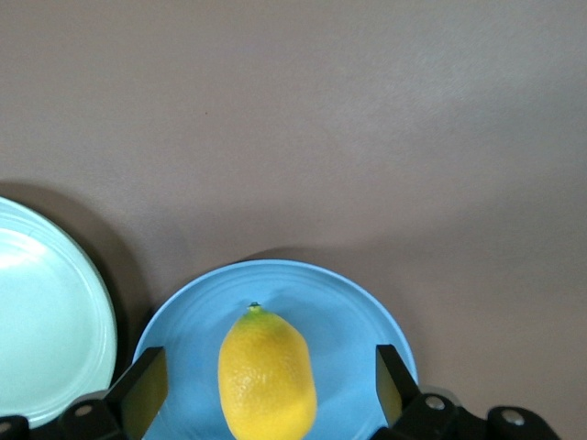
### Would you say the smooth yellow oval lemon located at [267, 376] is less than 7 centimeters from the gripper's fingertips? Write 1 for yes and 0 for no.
1

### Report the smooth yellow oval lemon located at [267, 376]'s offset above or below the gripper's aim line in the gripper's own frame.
2.9 centimeters down

